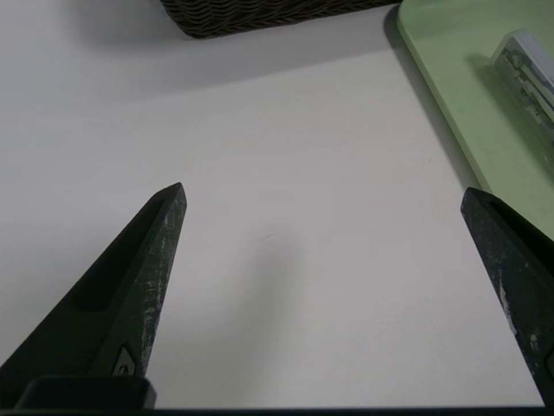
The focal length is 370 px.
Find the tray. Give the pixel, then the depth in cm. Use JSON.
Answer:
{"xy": [445, 35], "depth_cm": 30.1}

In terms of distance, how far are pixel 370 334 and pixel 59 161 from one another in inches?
9.31

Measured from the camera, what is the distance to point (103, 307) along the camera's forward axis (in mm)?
74

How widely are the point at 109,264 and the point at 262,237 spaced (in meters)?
0.155

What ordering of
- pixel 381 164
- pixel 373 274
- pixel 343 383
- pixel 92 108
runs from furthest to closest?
pixel 92 108
pixel 381 164
pixel 373 274
pixel 343 383

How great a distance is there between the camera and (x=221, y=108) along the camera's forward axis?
28.0 centimetres

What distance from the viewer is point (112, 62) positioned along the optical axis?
0.302 metres

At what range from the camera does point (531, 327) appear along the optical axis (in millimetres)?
84

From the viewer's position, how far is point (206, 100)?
0.929 feet

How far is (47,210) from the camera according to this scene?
0.819 ft

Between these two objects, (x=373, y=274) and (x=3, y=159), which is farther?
(x=3, y=159)

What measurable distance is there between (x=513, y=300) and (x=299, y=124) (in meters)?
0.204

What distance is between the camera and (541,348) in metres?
0.080

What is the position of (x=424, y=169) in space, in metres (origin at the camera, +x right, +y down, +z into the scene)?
(0.103, -0.027, 0.254)

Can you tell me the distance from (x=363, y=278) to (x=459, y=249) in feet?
0.215

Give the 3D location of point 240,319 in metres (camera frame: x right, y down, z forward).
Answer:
(-0.021, 0.065, 0.217)

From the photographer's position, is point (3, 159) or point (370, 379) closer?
point (370, 379)

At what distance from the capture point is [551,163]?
0.249 metres
